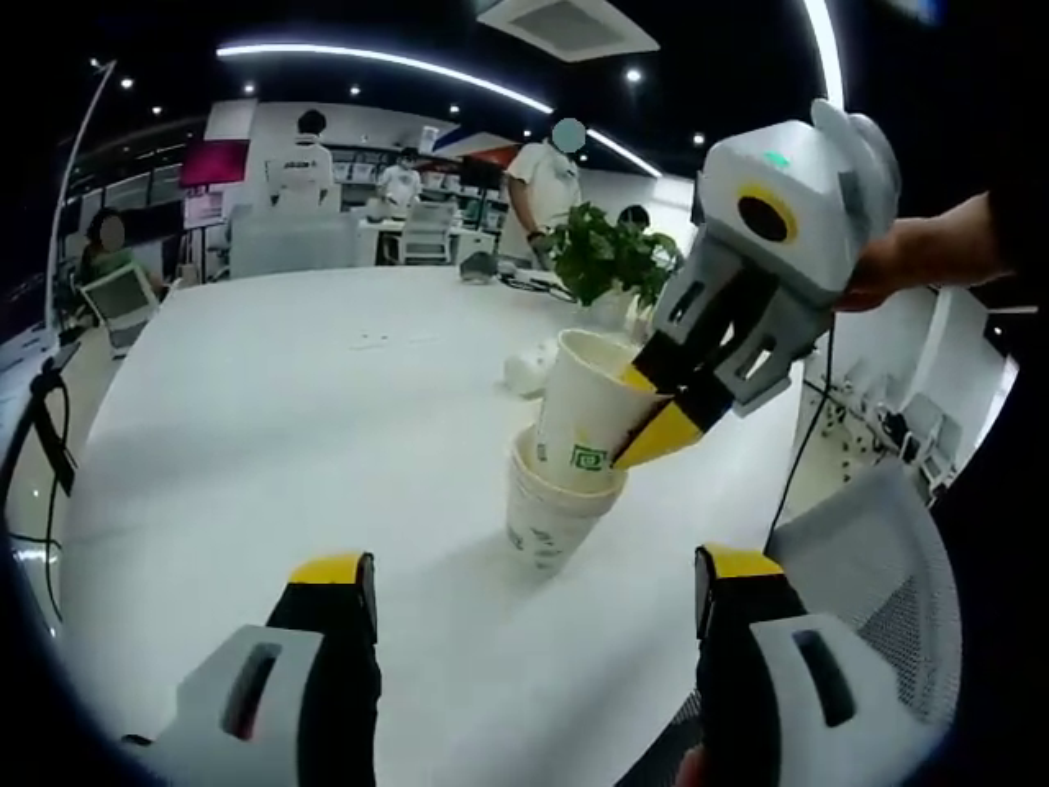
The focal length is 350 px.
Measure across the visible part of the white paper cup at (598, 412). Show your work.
True size ≈ 8.9 cm
Opposite edges: (578, 490), (618, 343)
Size in the image = sqrt((618 - 578)^2 + (490 - 343)^2) = 152 px
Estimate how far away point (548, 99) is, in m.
3.503
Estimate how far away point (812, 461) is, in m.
2.201
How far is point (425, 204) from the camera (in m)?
2.611
